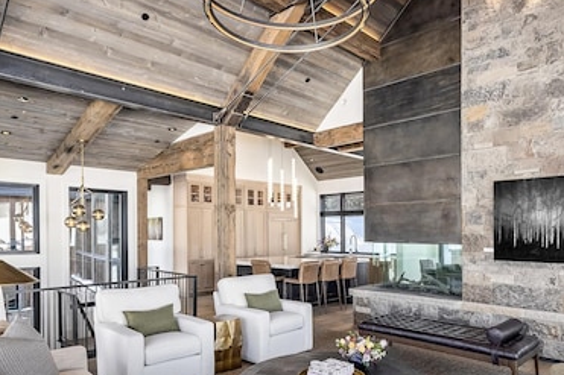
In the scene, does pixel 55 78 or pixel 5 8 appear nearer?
pixel 5 8

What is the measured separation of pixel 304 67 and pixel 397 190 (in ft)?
7.71

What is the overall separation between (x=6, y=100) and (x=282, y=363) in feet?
17.9

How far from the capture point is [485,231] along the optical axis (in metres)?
5.03

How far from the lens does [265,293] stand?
16.9 ft

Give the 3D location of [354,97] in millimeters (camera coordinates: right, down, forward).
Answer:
(1236, -1461, 7411)

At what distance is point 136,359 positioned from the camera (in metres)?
3.62

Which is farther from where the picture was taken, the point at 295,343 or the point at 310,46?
the point at 295,343

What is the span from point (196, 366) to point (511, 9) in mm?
5148

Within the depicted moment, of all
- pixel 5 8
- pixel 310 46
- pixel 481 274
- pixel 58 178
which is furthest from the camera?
pixel 58 178

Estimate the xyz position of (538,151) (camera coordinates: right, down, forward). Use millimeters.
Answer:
(2810, -391, 4647)

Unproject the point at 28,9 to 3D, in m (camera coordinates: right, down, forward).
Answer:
(-2.49, -1.72, 4.76)

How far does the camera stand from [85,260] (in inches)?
360

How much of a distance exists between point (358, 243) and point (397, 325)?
6.57 metres

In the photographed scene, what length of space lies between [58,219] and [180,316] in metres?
5.24

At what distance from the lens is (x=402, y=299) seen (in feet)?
18.6

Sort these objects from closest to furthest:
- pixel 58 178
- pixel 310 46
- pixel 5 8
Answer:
1. pixel 310 46
2. pixel 5 8
3. pixel 58 178

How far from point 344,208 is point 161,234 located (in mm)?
4540

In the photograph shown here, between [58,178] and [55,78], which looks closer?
[55,78]

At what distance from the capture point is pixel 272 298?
16.8 ft

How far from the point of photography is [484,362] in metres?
4.06

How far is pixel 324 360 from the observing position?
10.9ft

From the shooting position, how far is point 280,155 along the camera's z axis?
36.1 ft
